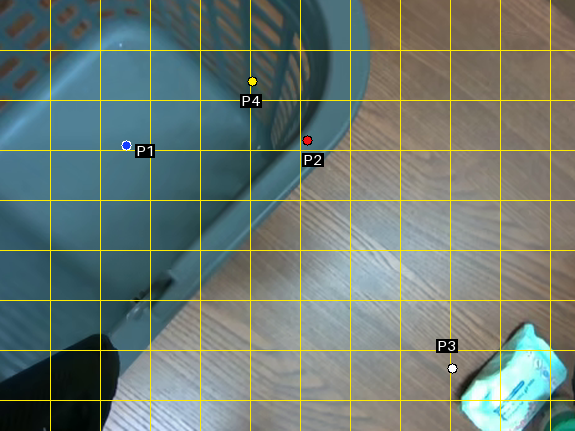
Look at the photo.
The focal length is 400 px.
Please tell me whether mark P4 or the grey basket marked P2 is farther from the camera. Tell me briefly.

Farther: mark P4

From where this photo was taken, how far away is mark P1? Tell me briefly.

The camera is 455 millimetres from mark P1.

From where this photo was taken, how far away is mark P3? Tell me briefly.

The camera is 448 millimetres from mark P3.

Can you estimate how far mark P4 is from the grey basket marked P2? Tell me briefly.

Straight line: 197 millimetres.

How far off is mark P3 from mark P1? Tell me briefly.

About 442 millimetres.

